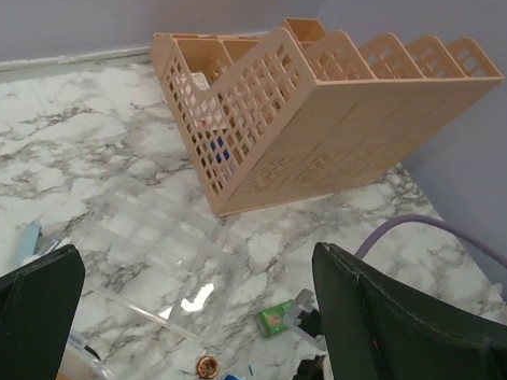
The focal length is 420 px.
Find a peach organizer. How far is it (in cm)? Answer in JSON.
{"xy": [293, 113], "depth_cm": 42.2}
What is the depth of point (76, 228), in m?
0.525
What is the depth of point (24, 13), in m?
0.558
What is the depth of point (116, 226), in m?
0.546
